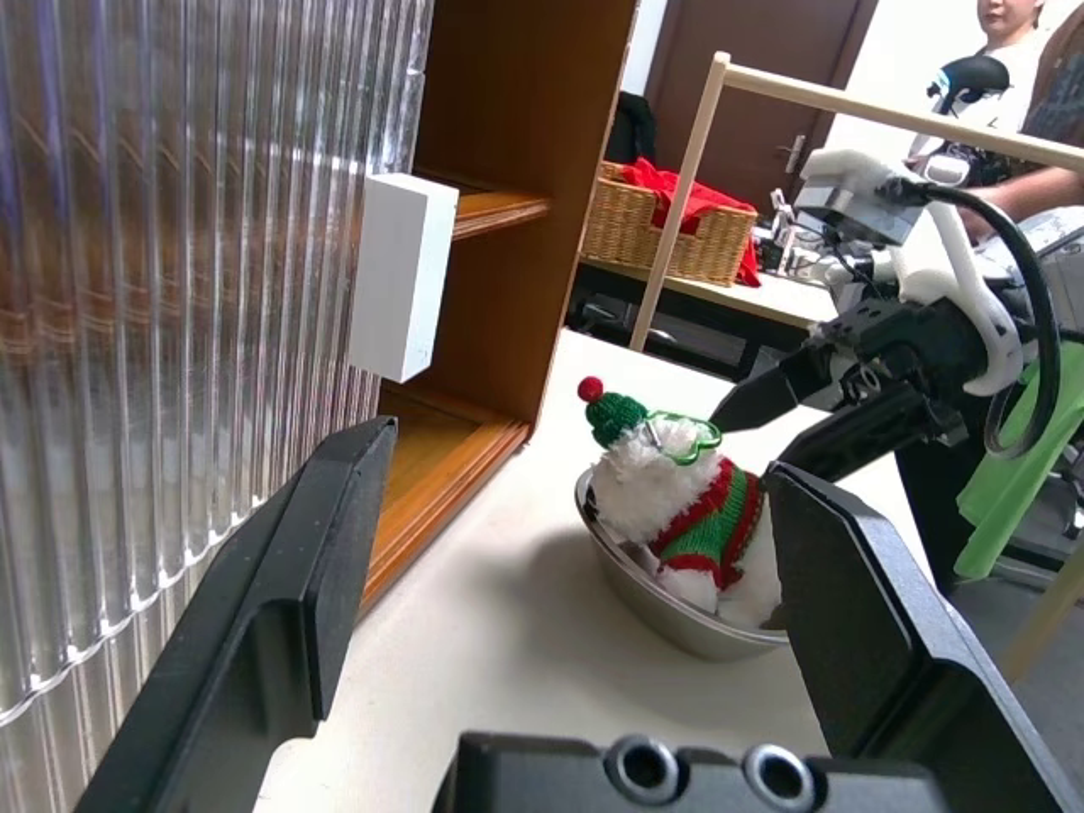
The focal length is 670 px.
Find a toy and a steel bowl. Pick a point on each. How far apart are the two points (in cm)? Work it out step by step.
Toy: at (668, 486), depth ≈ 33.0 cm
Steel bowl: at (695, 630), depth ≈ 31.6 cm
Gap across the image ≈ 6.8 cm
Depth gap = 33.0 − 31.6 = 1.4 cm
Straight-line distance = √(gap across the image² + depth gap²) = √(6.8² + 1.4²) = 6.9 cm
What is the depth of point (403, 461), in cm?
40.7
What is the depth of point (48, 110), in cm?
10.0
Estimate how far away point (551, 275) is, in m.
0.42
